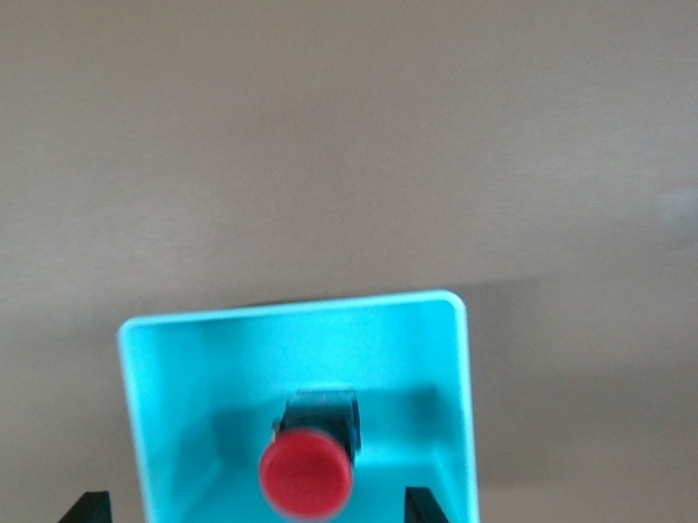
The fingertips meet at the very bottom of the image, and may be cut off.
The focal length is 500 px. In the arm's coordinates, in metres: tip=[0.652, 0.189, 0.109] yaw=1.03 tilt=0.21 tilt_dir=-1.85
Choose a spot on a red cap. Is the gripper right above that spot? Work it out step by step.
Red cap: pixel (306, 473)
Spot straight below the gripper: (281, 460)
Error right in the picture ≈ 0.010 m
Error up in the picture ≈ -0.005 m
Picture right, in the arm's axes = (cos(yaw), sin(yaw)) = (cos(1.03), sin(1.03)) = (0.515, 0.857)
Picture up, in the arm's axes = (-sin(yaw), cos(yaw)) = (-0.857, 0.515)
Move = error right × picture right + error up × picture up = 0.010 × (0.515, 0.857) + (-0.005) × (-0.857, 0.515) = (0.009, 0.006) m
Target = tip + move = (0.652, 0.189) + (0.009, 0.006) = (0.661, 0.195) m
Distance to move = √(0.009² + 0.006²) = 0.011 m
Lined up (within 0.02 m)? 0.011 < 0.02, so yes
